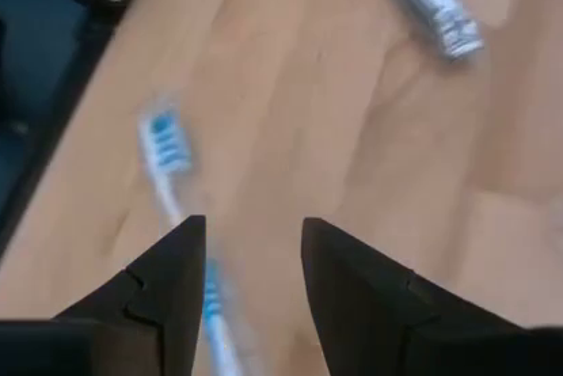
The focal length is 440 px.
Sideways, where's the blue-and-white toothbrush near [164, 145] compared to the fingertips, in mm? 37 mm left
In gripper-forward terms, how far away is the blue-and-white toothbrush near [164, 145] from the tips, in mm? 102 mm
